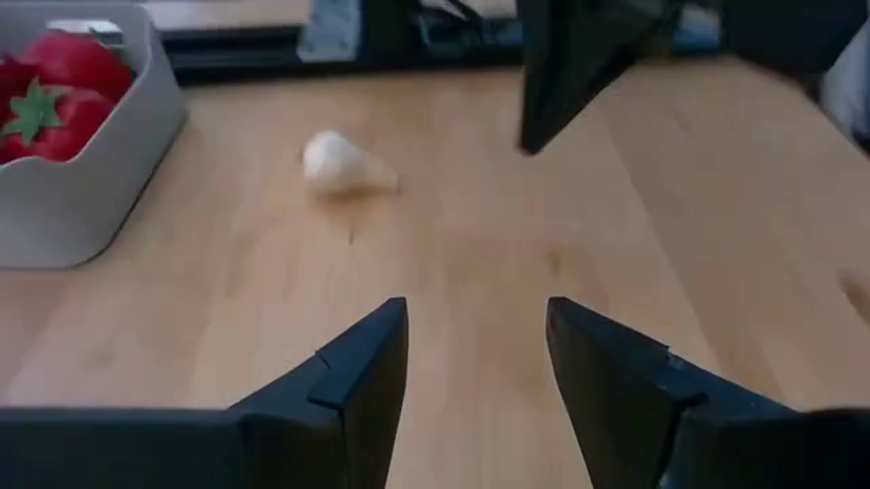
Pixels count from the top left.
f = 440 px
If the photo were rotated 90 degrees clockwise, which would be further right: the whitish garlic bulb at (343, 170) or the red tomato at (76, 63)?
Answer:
the red tomato
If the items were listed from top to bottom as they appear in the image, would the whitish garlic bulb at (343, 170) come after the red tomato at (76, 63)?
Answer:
yes
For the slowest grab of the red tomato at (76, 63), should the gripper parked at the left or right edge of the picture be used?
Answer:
right
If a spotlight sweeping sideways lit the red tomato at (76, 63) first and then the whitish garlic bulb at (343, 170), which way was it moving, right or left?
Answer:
right
